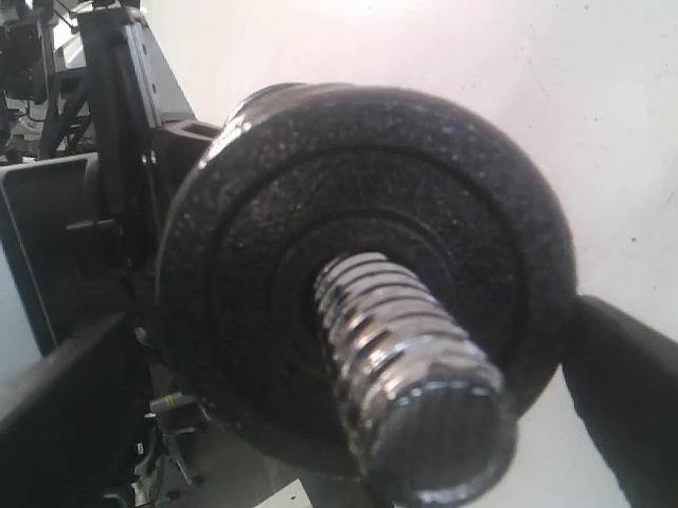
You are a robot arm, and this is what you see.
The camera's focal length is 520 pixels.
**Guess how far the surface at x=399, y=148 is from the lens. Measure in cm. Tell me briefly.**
Roughly 9.0 centimeters.

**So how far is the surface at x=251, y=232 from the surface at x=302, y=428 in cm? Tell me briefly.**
Somewhere around 4.1 centimeters.

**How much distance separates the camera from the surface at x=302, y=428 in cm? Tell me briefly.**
10.3 centimeters from the camera.

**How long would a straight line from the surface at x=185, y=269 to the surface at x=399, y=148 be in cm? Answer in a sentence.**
It's about 4.3 centimeters.

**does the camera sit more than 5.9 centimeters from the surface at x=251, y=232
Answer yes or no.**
Yes

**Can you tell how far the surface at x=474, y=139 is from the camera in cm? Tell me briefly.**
9.1 centimeters from the camera.

